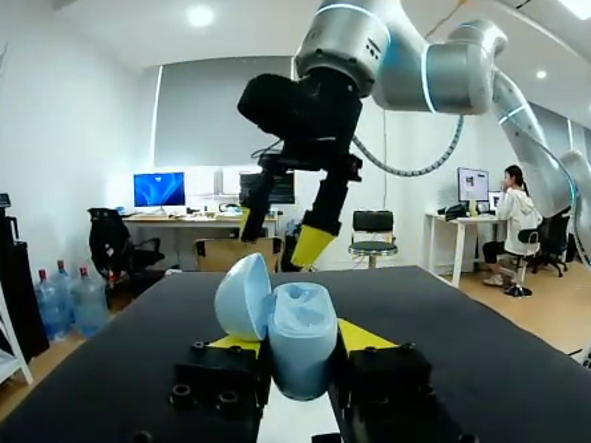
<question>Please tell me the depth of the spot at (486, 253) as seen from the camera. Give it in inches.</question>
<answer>89.6 inches, roughly.</answer>
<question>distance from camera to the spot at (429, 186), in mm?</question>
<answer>Estimated at 2710 millimetres.</answer>
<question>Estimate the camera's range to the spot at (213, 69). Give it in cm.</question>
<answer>Somewhere near 264.8 centimetres.</answer>
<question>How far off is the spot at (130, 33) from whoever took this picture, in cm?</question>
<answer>I'd estimate 182.7 centimetres.</answer>
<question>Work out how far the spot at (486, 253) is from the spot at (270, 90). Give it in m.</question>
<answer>My estimate is 2.836 metres.</answer>
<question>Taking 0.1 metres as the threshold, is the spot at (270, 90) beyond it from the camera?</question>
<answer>Yes</answer>
